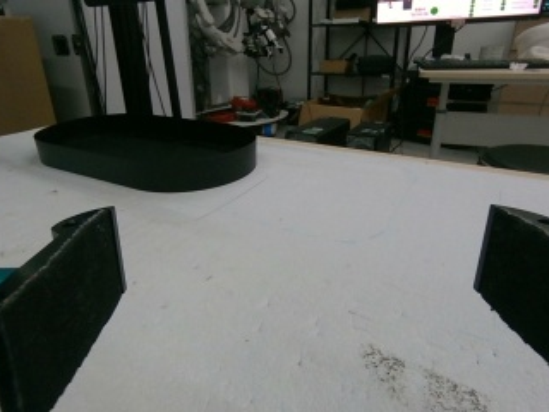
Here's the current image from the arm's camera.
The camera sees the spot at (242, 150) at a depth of 14.0 in.
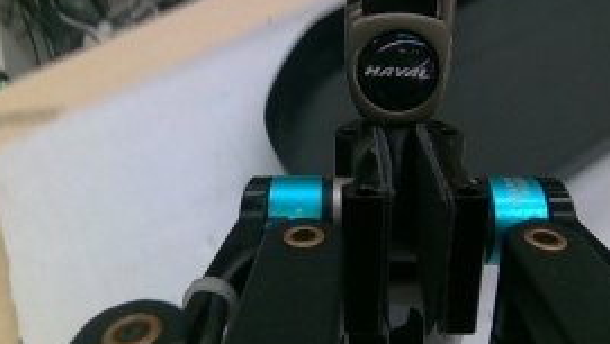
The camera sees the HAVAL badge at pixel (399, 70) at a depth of 3.2 in.
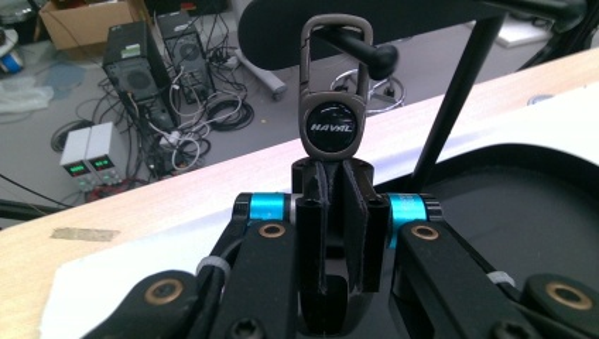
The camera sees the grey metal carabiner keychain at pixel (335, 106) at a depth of 3.3 in.
